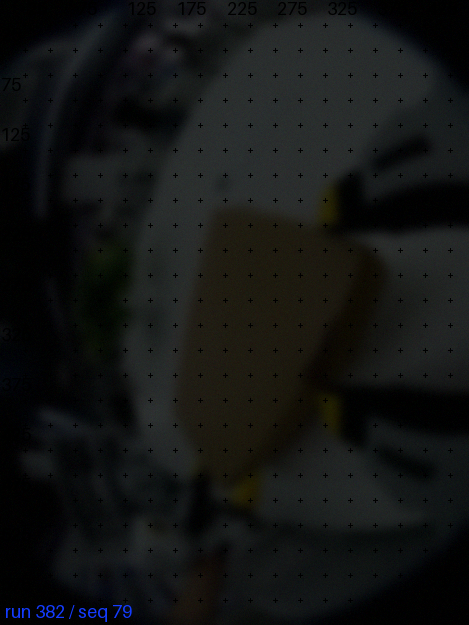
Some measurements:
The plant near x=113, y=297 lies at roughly 0.515 m from the camera.
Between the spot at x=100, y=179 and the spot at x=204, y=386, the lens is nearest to the spot at x=204, y=386.
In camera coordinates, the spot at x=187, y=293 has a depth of 0.454 m.
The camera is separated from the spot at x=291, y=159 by 0.206 m.
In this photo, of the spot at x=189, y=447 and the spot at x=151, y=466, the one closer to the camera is the spot at x=189, y=447.
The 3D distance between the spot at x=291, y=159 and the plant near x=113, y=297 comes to 0.540 m.
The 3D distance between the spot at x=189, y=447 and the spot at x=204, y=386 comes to 0.449 m.
